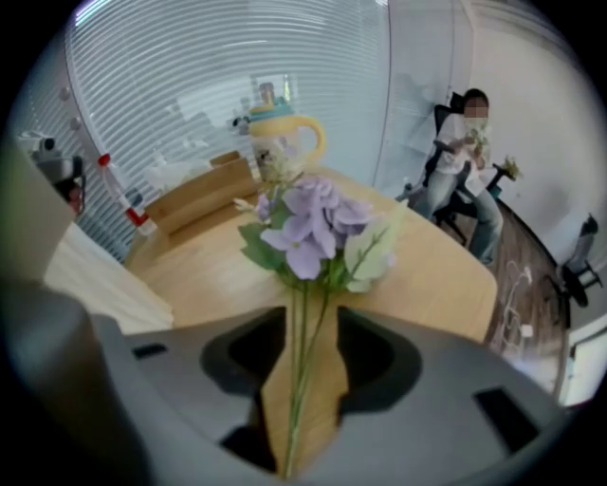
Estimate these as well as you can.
Tell me the distance from the viewpoint to the spot at pixel (189, 312). (in centimetres) Just the number. 14.9
Does the camera see the yellow jug near (281, 133) at a greater distance than the spot at pixel (349, 112)? Reply YES or NO. NO
At what distance from the camera does the spot at pixel (253, 218) appear, in centimetres? Just the number. 25.7
Relative to the spot at pixel (275, 290), how far back does the spot at pixel (412, 142) sit, in centimetres? Just the number. 63.5
Distance to the spot at pixel (303, 158) exceeds distance to the spot at pixel (400, 240) by how much, in centimetres? Just the number. 11.8
